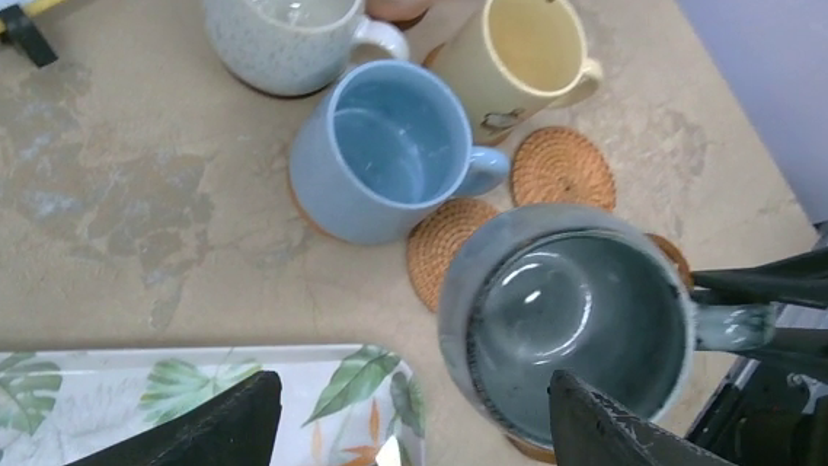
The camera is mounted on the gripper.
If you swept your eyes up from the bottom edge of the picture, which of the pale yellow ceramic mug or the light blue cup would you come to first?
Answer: the light blue cup
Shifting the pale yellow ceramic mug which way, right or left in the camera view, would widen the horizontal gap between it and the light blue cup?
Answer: right
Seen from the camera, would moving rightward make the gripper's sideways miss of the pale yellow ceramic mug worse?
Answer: no
